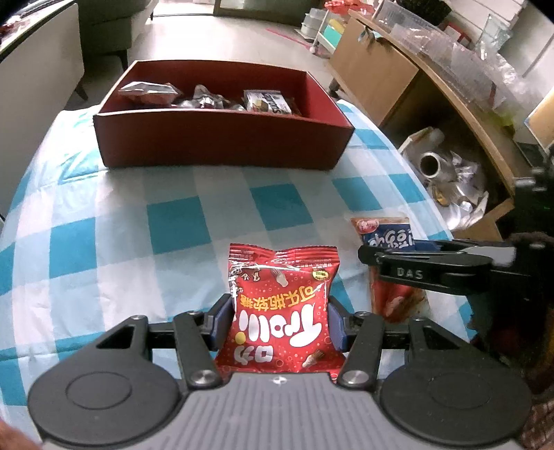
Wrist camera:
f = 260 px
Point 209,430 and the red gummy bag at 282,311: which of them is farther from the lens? the red gummy bag at 282,311
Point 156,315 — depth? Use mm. around 186 mm
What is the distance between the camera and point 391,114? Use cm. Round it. around 62 cm
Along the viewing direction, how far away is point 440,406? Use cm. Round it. around 4 cm
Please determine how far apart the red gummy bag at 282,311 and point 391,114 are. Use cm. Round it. around 70 cm
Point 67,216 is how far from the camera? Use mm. around 196 mm
